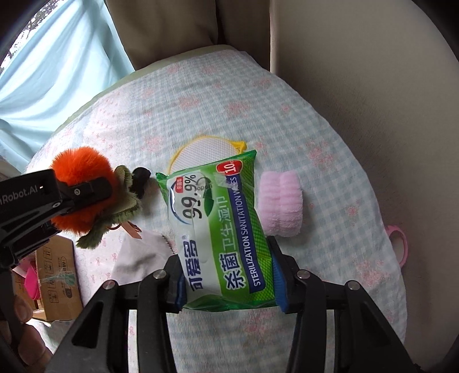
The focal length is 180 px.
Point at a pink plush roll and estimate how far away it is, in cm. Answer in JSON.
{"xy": [279, 210], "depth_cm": 18.5}
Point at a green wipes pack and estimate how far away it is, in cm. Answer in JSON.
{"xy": [220, 241], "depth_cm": 8.9}
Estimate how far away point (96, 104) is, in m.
0.42
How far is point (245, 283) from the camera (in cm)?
8.2
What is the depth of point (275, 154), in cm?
25.5
